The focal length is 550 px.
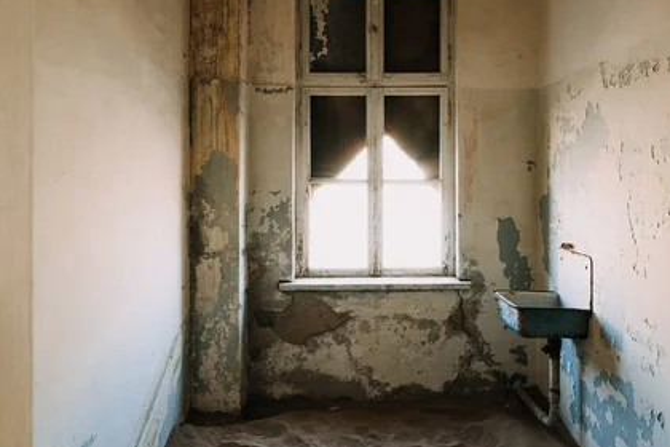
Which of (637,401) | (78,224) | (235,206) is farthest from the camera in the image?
(235,206)

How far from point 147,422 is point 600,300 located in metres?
2.18

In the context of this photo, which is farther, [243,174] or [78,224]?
[243,174]

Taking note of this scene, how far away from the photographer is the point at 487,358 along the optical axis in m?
3.51

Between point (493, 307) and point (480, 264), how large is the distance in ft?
0.95

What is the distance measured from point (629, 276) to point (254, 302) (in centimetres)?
222

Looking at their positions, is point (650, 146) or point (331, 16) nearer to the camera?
point (650, 146)

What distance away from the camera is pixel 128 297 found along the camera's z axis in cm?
231

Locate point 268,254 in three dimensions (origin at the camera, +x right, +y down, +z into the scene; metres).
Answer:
(-0.42, 0.20, 3.56)

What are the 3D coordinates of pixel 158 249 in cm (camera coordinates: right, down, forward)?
(-85, 12, 273)

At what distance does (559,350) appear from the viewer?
2917mm

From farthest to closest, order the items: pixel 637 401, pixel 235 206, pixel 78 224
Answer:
pixel 235 206, pixel 637 401, pixel 78 224

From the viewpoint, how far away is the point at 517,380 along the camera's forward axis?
11.5 ft

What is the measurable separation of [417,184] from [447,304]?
822mm

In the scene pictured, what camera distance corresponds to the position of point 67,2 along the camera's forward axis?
1755 mm

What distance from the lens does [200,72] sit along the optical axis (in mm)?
3255

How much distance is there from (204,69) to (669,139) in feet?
8.14

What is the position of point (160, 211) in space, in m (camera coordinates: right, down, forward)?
(-0.85, -0.06, 2.75)

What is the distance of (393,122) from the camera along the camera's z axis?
12.0 feet

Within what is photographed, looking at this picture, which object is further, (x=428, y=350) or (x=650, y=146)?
(x=428, y=350)

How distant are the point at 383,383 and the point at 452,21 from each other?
95.6 inches

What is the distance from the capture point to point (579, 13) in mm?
2713

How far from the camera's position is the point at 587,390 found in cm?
269
